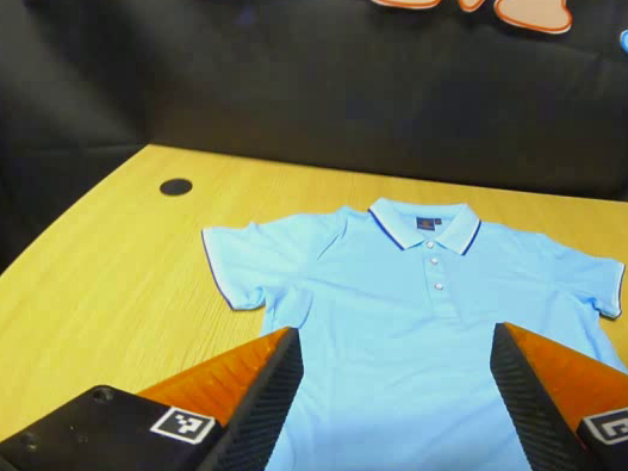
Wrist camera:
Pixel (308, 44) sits 20.1 inches from the camera.
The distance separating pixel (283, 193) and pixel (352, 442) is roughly 16.5 inches.
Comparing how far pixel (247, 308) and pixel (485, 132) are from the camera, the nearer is pixel (247, 308).
